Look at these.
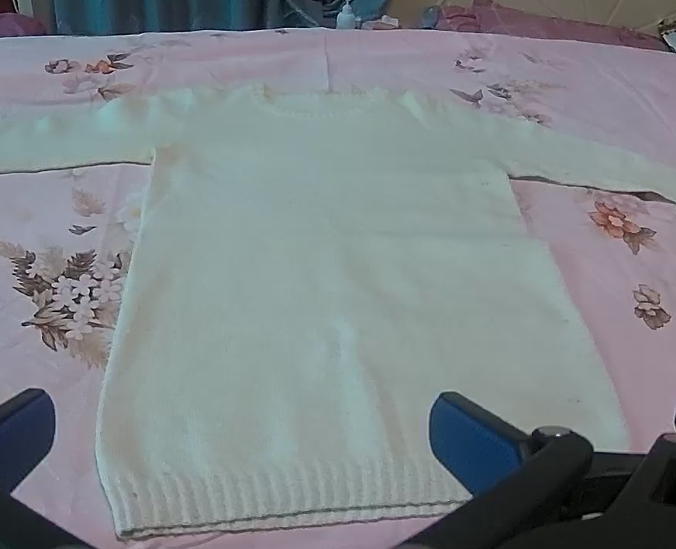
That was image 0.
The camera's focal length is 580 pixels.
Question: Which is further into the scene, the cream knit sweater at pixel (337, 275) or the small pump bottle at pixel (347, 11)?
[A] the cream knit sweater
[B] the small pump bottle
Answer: B

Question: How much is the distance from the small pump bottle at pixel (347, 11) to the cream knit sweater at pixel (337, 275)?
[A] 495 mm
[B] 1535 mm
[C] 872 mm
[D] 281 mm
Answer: B

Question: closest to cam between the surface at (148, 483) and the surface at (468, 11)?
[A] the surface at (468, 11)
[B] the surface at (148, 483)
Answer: B

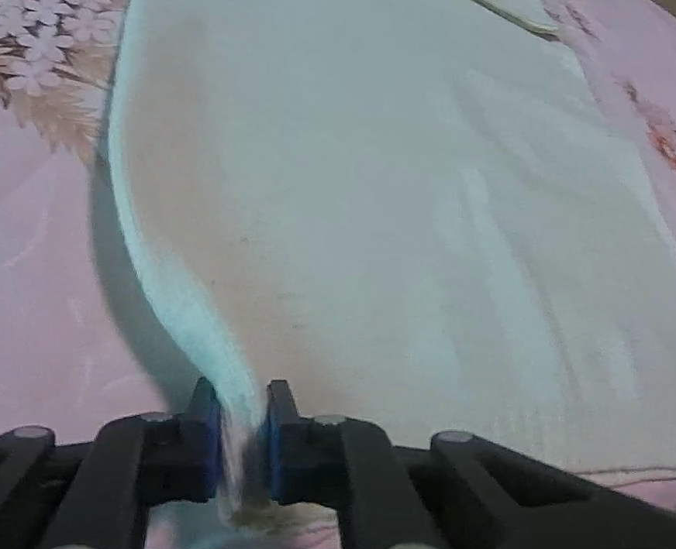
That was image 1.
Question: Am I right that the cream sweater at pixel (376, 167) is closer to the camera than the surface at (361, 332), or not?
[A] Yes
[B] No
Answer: B

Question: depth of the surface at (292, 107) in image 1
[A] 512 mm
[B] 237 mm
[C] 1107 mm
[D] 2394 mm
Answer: B

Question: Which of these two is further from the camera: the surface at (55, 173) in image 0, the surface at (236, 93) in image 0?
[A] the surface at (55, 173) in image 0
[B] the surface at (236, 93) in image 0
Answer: B

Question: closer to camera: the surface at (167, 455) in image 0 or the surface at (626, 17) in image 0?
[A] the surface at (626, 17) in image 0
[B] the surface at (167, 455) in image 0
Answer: B

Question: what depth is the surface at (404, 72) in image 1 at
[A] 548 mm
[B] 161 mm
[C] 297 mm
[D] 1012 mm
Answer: C

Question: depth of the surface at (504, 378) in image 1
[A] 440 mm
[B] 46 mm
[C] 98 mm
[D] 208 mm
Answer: D

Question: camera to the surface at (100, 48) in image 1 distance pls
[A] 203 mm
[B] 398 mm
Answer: A

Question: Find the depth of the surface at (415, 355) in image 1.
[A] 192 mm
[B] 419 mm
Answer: A

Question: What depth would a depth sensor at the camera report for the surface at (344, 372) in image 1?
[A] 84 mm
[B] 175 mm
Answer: B

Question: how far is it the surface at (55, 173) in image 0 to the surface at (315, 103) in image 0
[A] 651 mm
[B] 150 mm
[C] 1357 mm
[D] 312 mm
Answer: D

